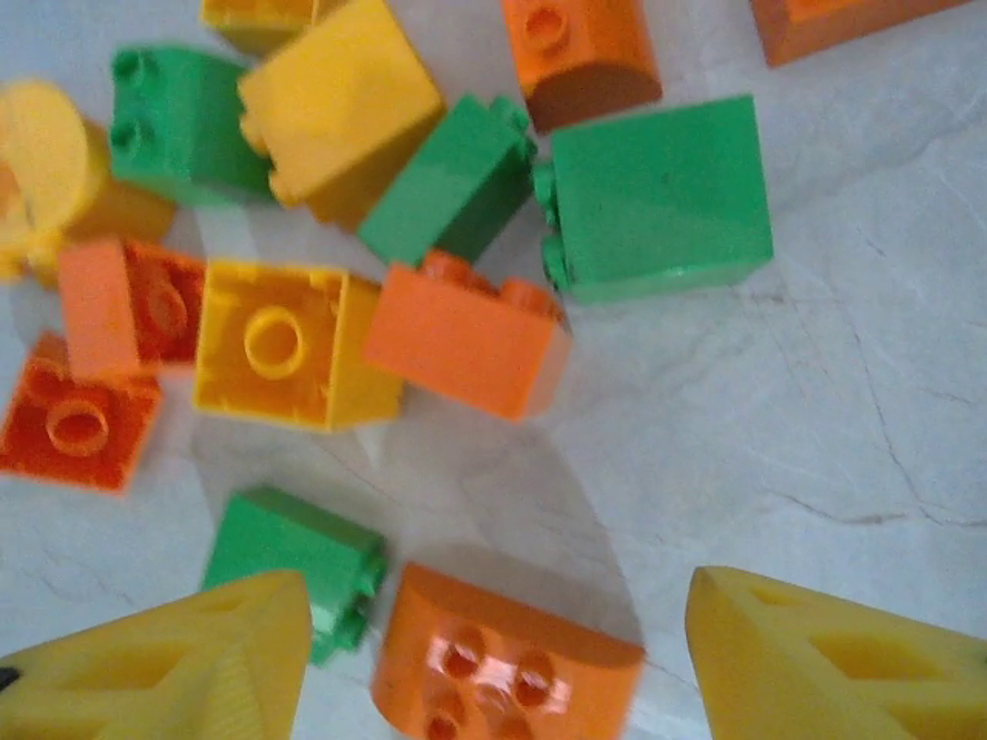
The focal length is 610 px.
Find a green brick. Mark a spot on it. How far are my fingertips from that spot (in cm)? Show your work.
Where the fingertips would meet: at (496, 600), depth ≈ 9.3 cm
Green brick: at (653, 199), depth ≈ 11.5 cm
Forward = object depth - fingertip depth = 11.5 - 9.3 = 2.2 cm
Right of the fingertips ≈ 3.0 cm
Down from the fingertips ≈ -6.8 cm
Straight-line distance = √(forward² + right² + down²) = √(2.2² + 3.0² + (-6.8)²) = 7.8 cm
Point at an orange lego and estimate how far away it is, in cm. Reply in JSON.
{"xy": [478, 666], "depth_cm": 13.4}
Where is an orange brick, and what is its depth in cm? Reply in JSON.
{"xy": [583, 54], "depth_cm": 12.1}
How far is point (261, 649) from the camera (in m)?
0.076
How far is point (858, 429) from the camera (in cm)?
13.6
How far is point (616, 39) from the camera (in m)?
0.124
